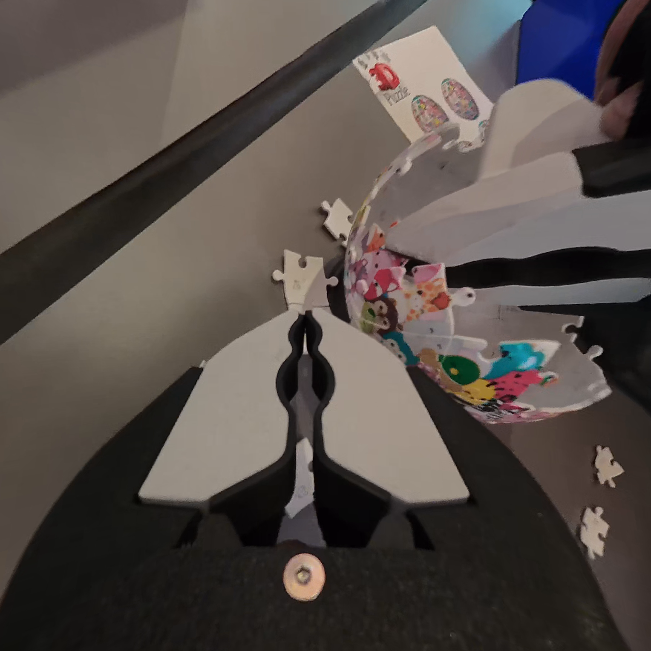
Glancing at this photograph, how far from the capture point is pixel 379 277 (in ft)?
0.431

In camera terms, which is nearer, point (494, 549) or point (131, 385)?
point (494, 549)

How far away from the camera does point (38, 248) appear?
0.131 metres

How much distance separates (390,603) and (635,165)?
104 mm

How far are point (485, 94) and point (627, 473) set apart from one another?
1.257ft

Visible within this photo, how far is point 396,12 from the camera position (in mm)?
316

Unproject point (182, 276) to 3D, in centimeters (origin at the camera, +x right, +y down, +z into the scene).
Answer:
(-6.7, -2.2, 15.7)

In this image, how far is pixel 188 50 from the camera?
0.632 ft

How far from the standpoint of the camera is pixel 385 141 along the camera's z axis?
26.2 cm

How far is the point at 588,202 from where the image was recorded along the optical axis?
3.56 inches

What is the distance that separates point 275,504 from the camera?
7.1 centimetres

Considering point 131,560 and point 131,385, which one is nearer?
point 131,560

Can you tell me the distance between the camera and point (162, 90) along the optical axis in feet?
0.582

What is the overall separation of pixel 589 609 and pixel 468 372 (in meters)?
0.073

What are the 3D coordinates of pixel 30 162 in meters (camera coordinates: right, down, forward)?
(-0.121, -0.066, 0.137)

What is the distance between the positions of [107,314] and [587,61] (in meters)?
0.454

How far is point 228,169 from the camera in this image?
18.5 centimetres

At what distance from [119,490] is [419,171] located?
0.469 ft

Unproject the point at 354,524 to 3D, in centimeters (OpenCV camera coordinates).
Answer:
(0.6, 4.2, 7.1)

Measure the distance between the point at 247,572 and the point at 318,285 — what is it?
0.159 meters
